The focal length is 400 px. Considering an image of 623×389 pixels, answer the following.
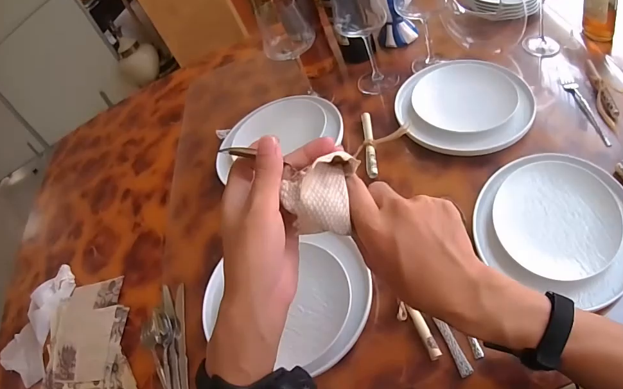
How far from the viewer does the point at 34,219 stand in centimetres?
91.0

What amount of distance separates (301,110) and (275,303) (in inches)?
17.94

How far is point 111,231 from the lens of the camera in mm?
725

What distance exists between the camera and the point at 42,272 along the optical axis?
0.74 metres

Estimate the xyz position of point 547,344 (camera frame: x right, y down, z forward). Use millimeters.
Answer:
(180, 112, 248)

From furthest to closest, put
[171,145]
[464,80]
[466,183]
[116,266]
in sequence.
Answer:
[171,145] > [116,266] > [464,80] > [466,183]

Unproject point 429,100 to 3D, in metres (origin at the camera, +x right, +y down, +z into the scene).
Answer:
(0.184, -0.152, 0.596)

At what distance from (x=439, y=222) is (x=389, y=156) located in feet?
1.06

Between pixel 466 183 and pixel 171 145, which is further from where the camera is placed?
pixel 171 145

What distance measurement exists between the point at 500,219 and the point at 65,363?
71.1 cm

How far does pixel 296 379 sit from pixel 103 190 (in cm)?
73.1

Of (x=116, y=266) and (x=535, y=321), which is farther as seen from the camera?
(x=116, y=266)

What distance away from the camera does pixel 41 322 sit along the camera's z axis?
23.93 inches

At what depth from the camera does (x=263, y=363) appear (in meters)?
0.29

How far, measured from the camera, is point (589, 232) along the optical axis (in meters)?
0.39

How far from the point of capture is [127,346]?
536 millimetres

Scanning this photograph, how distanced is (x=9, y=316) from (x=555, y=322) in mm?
1024

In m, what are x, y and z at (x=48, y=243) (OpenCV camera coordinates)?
(-0.637, 0.103, 0.797)

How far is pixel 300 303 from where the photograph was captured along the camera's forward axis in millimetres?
470

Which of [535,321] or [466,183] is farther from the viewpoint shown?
[466,183]

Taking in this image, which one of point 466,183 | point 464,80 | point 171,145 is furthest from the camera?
point 171,145

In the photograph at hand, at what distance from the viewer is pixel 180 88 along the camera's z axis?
97.6 centimetres

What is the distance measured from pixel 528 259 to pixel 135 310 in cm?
57.3
